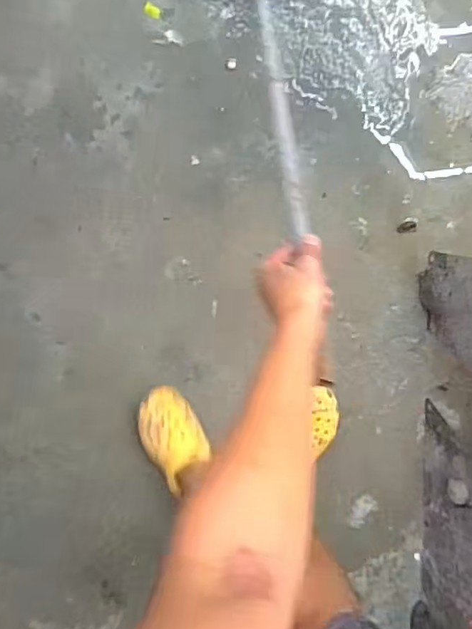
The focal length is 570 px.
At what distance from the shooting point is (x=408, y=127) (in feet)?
3.297

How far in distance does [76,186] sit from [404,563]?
989 millimetres

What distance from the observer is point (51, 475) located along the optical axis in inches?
47.39

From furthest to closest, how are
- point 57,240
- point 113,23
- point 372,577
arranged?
1. point 372,577
2. point 57,240
3. point 113,23

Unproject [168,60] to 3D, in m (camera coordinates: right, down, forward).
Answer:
(-0.125, -0.474, 1.005)

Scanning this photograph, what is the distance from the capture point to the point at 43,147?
107.3cm

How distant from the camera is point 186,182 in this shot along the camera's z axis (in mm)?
1060

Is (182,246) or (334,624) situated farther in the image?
(182,246)

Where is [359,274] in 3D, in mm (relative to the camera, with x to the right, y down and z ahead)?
(238, -82, 1084)

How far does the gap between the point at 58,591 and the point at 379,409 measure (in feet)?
2.409

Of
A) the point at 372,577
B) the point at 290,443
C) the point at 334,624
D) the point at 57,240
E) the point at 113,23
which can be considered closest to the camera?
the point at 290,443

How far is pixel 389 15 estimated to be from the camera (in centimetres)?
96.4

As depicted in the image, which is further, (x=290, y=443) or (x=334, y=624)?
(x=334, y=624)

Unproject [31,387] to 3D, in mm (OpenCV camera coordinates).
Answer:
(-390, 129, 1160)

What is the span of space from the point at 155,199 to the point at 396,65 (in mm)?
517

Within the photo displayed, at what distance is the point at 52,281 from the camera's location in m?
1.119

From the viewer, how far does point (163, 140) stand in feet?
3.432

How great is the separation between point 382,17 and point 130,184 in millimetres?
567

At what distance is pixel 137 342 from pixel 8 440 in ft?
1.040

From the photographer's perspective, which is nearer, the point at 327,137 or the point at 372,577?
the point at 327,137

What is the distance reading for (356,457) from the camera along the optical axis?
1160 mm

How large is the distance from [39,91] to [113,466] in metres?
0.743

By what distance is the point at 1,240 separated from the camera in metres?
1.111
